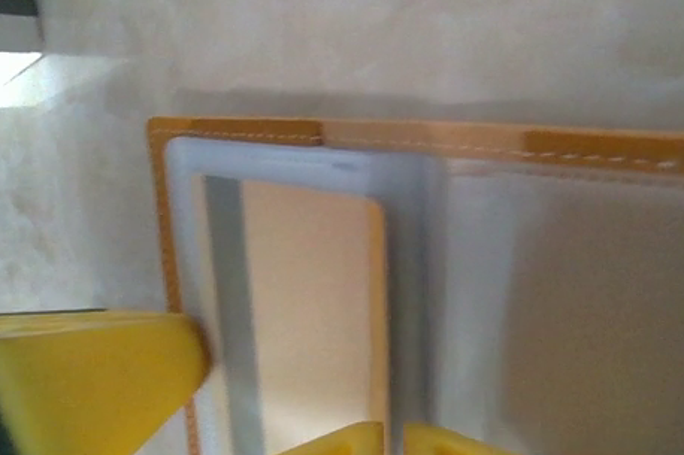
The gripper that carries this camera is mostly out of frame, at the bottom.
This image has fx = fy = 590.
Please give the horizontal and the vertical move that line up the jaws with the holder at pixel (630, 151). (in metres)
Right by 0.029 metres, up by 0.049 metres.
